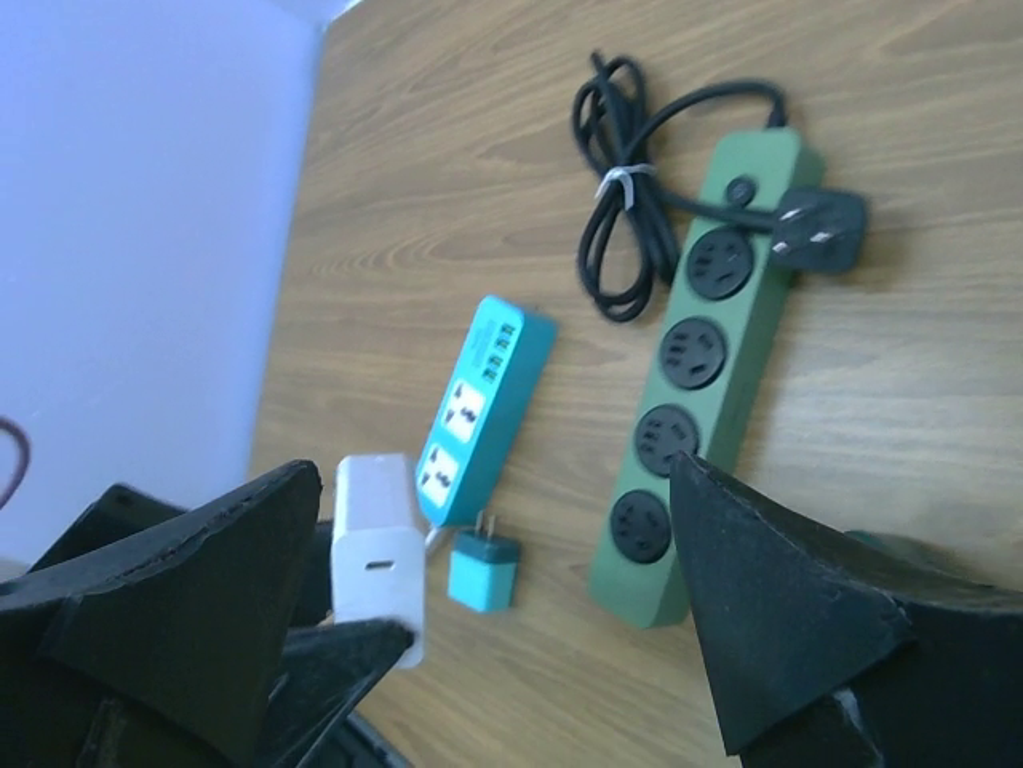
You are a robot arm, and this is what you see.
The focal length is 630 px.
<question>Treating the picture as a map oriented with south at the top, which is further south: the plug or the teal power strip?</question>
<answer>the teal power strip</answer>
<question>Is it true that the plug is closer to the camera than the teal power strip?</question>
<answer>yes</answer>
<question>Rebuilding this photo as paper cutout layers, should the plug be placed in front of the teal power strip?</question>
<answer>yes</answer>
